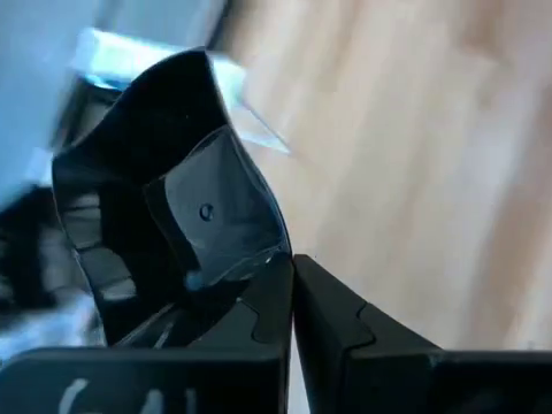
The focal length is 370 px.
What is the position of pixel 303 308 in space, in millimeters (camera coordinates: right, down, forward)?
(6, 24, 86)

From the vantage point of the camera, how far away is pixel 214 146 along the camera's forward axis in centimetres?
14.0

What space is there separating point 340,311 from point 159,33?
0.48 meters

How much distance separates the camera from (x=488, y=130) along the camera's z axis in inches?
12.85

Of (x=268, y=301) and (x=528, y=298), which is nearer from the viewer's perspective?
(x=268, y=301)

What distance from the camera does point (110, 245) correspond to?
153 millimetres

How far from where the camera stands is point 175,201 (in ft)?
0.49

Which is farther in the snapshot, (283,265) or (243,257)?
(243,257)

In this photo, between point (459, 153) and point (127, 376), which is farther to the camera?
point (459, 153)

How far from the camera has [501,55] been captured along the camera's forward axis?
1.091 feet

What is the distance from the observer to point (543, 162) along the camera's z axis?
310mm

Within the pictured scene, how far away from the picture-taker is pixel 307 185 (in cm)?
37.0

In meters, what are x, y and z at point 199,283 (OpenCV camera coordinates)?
(-0.030, 0.030, 0.145)

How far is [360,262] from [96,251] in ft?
0.81

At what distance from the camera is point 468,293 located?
0.31 metres

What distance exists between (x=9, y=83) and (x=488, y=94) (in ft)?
1.96

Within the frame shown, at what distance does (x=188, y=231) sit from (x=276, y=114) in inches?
10.60

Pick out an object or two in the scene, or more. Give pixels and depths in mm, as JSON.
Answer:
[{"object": "mini shaped plate", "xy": [174, 213], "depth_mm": 150}]
